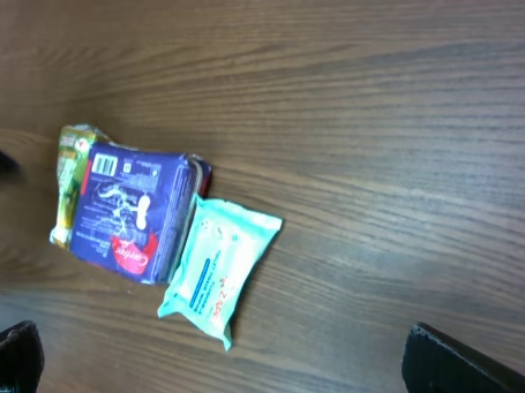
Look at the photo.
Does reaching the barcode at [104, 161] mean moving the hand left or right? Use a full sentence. To line up with the barcode at [104, 161], the gripper must shift left.
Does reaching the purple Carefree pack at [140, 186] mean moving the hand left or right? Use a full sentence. To line up with the purple Carefree pack at [140, 186], the gripper must shift left.
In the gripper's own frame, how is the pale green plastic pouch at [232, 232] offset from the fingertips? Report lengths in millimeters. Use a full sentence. Move the gripper 9 millimeters right, 91 millimeters down and 227 millimeters forward.
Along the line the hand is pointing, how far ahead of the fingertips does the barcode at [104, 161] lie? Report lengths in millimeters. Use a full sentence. Along the tool axis, the barcode at [104, 161] sits beyond the tool tip by 290 millimeters.
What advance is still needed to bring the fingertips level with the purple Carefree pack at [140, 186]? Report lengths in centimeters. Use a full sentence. To be level with the purple Carefree pack at [140, 186], the gripper must still advance 25.5 centimeters.
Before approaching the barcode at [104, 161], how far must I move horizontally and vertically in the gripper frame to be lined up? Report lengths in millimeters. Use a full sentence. It's 119 millimeters left and 46 millimeters down in the gripper's frame.
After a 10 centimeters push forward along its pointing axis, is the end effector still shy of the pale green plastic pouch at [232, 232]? Yes
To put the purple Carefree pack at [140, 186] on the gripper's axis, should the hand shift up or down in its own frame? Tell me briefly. It's down in the gripper's frame.
